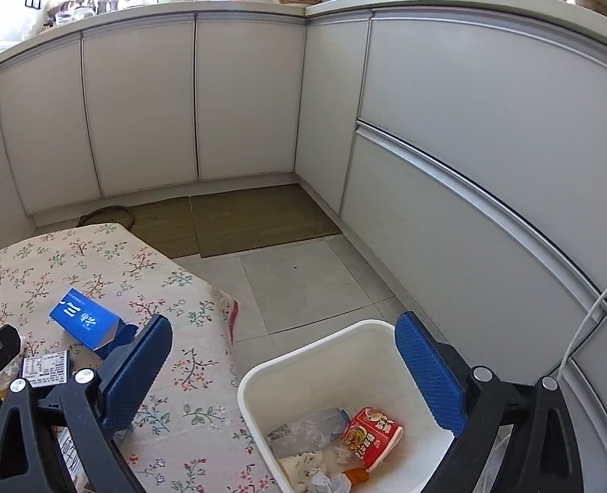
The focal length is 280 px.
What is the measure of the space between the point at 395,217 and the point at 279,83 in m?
0.661

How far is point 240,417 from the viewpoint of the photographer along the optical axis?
0.240 metres

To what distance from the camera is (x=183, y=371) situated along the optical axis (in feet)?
0.879

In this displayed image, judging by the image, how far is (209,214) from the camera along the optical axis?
0.982 meters

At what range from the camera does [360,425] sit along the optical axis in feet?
1.225

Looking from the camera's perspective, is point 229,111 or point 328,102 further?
point 229,111

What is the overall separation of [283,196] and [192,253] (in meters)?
0.479

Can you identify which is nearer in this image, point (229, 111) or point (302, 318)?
point (302, 318)

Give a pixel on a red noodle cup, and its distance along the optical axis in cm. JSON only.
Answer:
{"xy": [373, 436], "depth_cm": 35.0}

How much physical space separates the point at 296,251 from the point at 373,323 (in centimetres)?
54.3

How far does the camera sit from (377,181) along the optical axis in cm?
68.5

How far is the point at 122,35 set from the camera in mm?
547

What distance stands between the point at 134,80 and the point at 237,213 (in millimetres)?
623

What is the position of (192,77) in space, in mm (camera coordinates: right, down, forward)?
(-367, -571, 756)

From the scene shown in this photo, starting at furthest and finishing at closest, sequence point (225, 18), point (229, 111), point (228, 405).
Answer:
point (229, 111) → point (225, 18) → point (228, 405)

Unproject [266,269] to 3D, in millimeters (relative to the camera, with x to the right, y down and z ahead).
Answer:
(-107, 67, 798)

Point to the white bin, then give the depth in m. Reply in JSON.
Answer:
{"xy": [325, 375], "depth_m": 0.372}

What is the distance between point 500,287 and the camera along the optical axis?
0.402m

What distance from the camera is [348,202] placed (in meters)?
0.833
